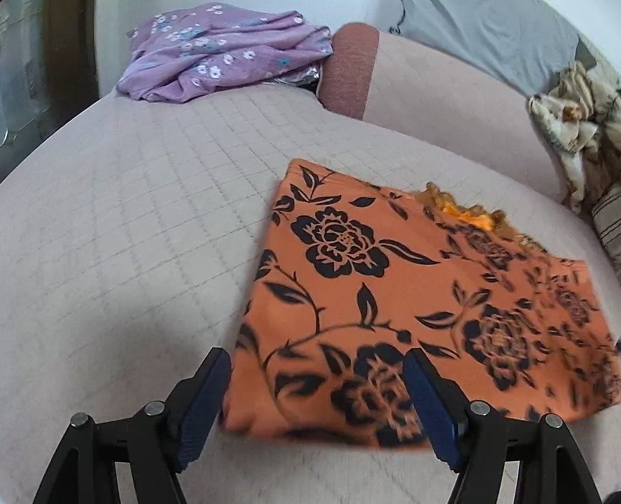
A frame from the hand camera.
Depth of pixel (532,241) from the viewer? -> I'd say 30.5 centimeters.
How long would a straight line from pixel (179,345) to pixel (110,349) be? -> It comes to 5.7 centimeters.
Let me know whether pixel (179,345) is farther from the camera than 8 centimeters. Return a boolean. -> True
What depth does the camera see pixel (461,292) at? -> The camera is 20.4 centimeters from pixel (461,292).
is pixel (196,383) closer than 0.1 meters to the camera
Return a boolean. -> True
